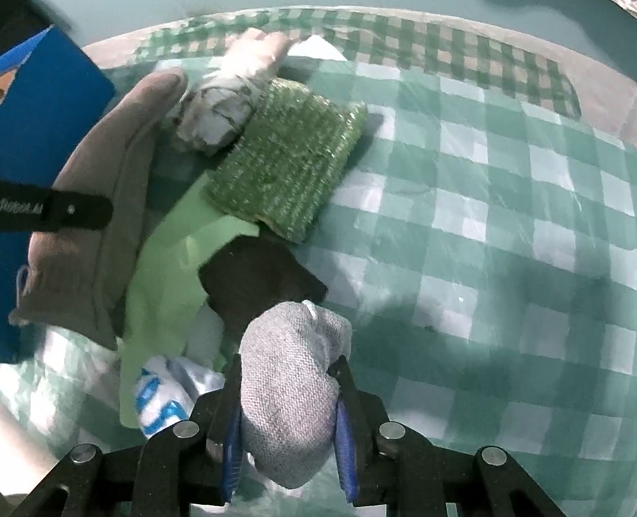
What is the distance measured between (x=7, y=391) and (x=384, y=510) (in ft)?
1.147

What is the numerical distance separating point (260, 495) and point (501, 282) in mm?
196

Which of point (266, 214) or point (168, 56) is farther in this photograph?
point (168, 56)

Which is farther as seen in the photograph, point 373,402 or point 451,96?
point 451,96

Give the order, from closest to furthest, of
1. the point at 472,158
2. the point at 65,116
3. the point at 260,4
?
1. the point at 472,158
2. the point at 65,116
3. the point at 260,4

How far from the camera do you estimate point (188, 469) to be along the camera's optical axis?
60 millimetres

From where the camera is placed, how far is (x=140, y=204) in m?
0.208

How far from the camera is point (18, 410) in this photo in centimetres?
20.4

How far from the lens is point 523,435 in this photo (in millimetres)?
158

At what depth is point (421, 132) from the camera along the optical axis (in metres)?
0.223

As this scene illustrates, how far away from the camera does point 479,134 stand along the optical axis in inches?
8.52

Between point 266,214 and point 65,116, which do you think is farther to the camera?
point 65,116

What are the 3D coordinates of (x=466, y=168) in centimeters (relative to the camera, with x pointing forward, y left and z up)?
(21.0, -10.1, 6.1)

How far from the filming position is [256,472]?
0.571ft

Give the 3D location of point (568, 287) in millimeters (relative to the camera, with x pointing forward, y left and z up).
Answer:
(179, -163, -15)

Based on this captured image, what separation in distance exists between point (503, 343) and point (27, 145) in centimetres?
38.9

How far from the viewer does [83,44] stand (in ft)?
2.706

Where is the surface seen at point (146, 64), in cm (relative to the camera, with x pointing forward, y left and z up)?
(29.4, 17.9, 21.5)

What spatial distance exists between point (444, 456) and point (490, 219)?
0.558ft

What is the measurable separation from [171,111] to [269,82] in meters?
0.073

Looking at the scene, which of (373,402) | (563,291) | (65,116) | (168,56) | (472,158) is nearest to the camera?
(373,402)

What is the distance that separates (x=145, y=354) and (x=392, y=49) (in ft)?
2.462

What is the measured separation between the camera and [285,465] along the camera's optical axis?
81 millimetres
